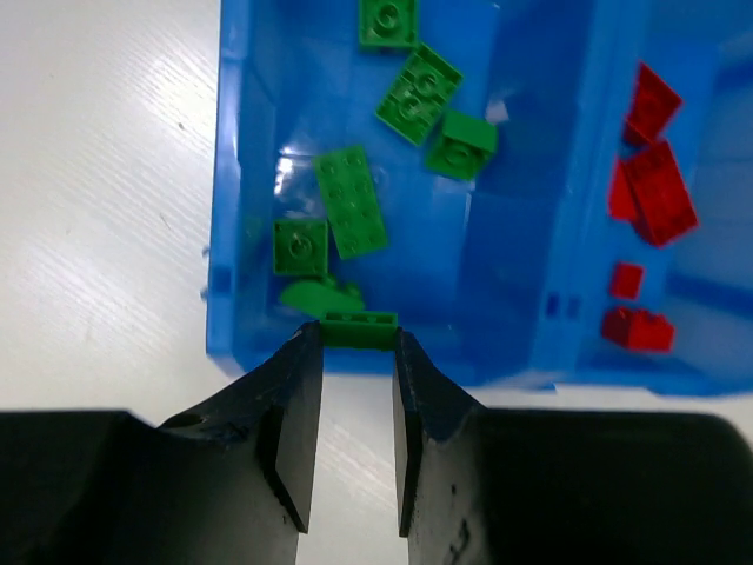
Looking at the image, is the red lego at <657, 102> situated on the gripper's left or right? Answer in JSON.
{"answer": "right"}
Looking at the image, is the green lego at <425, 87> situated on the gripper's left or right? Answer in JSON.
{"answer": "right"}
Looking at the image, is the blue bin at <495, 267> situated on the gripper's left or right? Answer in JSON.
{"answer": "right"}
Looking at the image, is the green brick at <464, 147> situated on the gripper's left or right? Answer in JSON.
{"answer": "right"}
How far should the end effector advance along its axis to be level with the red lego at <657, 102> in millimeters? Answer in JSON.
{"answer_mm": 183}
Tell me how far into the scene the blue bin at <495, 267> sits, measured from the camera. I need it in millimeters. Answer in JSON.
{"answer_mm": 253}
how far ahead of the gripper tips is the green brick at <464, 147> along its axis
I need it in millimeters. Answer in JSON.
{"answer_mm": 149}
